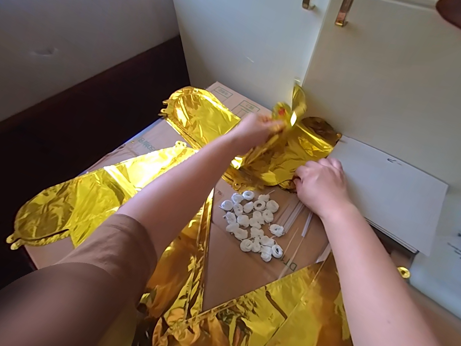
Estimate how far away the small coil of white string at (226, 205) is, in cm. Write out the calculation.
Edges: (219, 206), (234, 205)
Actual size ≈ 2.8 cm
Size in the image = √((234 - 219)² + (206 - 205)²) = 15 px
Focal length ≈ 200 px
Distance = focal length · actual size / size in the image = 200 · 2.8 / 15 = 37.3 cm
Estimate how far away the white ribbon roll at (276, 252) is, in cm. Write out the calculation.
Edges: (277, 244), (277, 258)
Actual size ≈ 2.5 cm
Size in the image = 258 - 244 = 14 px
Distance = focal length · actual size / size in the image = 200 · 2.5 / 14 = 35.7 cm
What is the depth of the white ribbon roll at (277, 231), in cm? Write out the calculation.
Edges: (268, 229), (284, 229)
Actual size ≈ 2.7 cm
Size in the image = 284 - 268 = 16 px
Distance = focal length · actual size / size in the image = 200 · 2.7 / 16 = 33.8 cm
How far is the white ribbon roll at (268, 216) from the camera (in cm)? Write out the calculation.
Edges: (267, 209), (267, 223)
Actual size ≈ 2.6 cm
Size in the image = 223 - 209 = 14 px
Distance = focal length · actual size / size in the image = 200 · 2.6 / 14 = 37.1 cm
